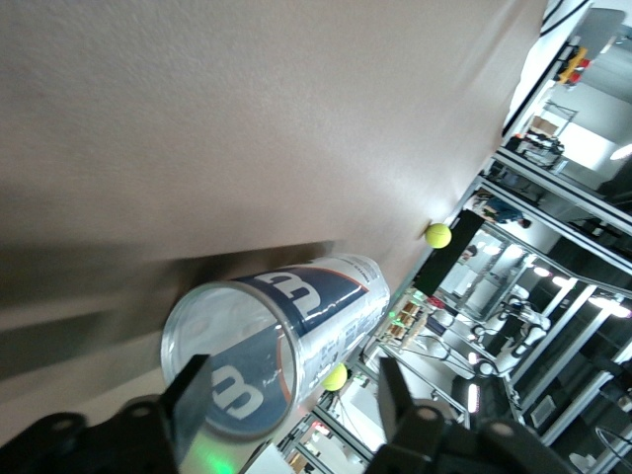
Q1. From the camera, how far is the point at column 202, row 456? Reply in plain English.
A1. From the viewpoint of this photo, the point at column 202, row 456 is 40.9 centimetres away.

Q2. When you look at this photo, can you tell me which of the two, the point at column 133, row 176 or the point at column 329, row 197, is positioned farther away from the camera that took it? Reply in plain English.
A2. Comparing the point at column 133, row 176 with the point at column 329, row 197, the object at greater depth is the point at column 329, row 197.

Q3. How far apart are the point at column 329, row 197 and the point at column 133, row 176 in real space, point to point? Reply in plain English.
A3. The distance from the point at column 329, row 197 to the point at column 133, row 176 is 16.7 centimetres.

